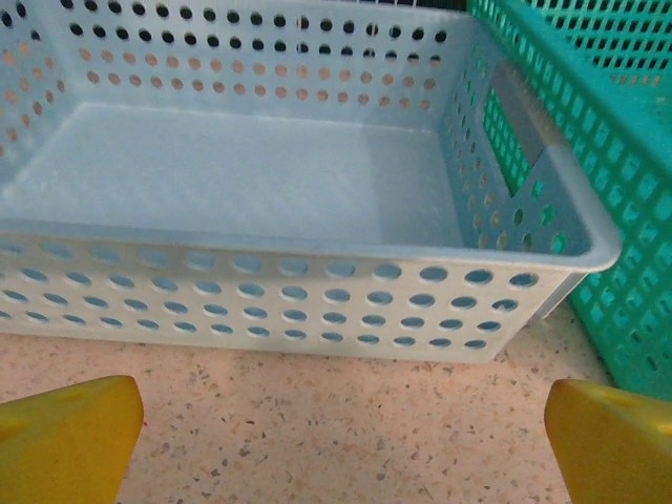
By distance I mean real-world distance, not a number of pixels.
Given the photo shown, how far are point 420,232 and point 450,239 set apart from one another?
1.8 centimetres

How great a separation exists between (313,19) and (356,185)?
11.0 centimetres

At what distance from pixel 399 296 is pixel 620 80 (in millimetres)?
387

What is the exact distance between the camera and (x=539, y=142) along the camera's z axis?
0.169m

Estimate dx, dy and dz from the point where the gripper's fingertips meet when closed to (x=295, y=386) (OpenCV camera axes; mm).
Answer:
(-19, 24, 83)

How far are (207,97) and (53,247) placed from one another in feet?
0.670

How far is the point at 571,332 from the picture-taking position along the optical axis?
0.204 meters

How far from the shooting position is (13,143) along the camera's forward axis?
242 millimetres

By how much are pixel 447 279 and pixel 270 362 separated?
0.092m

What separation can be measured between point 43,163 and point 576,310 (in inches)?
12.65

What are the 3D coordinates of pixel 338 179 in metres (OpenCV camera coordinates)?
(0.002, -0.046, 0.260)

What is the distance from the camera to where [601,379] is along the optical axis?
18.8 centimetres

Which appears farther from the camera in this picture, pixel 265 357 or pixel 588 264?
pixel 265 357

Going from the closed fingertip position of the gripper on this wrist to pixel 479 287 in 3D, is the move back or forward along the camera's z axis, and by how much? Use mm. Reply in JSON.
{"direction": "forward", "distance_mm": 43}

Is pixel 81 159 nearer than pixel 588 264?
No

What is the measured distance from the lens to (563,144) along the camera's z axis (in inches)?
6.46

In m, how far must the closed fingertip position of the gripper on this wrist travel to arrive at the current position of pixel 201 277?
0.067

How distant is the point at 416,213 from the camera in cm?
24.9

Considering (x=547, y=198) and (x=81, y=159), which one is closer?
(x=547, y=198)

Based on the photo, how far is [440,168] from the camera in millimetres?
280

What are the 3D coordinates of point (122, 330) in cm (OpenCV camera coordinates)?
(-8.9, 3.3, 17.0)

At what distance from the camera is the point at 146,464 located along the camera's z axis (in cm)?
15.2

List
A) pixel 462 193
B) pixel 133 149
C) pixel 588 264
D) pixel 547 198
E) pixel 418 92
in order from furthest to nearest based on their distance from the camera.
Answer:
pixel 418 92 → pixel 133 149 → pixel 462 193 → pixel 547 198 → pixel 588 264

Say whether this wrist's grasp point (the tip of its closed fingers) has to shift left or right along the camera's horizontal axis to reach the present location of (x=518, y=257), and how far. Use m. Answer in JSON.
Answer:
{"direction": "right", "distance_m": 0.054}

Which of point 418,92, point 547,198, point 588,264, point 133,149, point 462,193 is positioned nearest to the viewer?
point 588,264

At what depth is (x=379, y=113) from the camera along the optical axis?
30.0cm

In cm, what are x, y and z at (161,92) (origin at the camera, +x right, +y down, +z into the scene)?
(-12.6, -11.4, 29.3)
